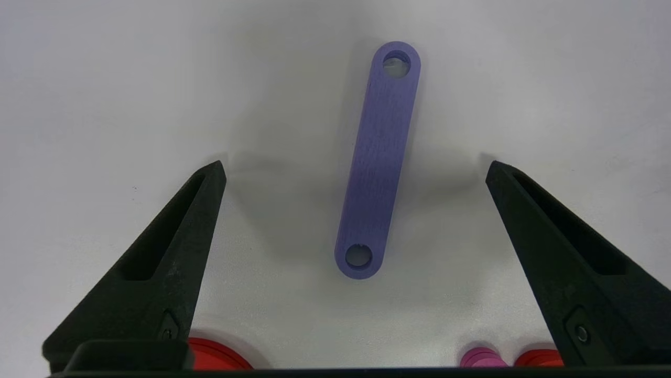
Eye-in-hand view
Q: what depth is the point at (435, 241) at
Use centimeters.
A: 13 cm
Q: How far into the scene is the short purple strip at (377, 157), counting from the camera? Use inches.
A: 5 in
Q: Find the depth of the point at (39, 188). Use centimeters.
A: 14 cm
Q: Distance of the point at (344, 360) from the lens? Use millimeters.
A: 134 mm
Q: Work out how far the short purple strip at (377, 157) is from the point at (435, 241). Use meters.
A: 0.04 m
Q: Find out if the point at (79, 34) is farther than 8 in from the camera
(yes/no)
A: No
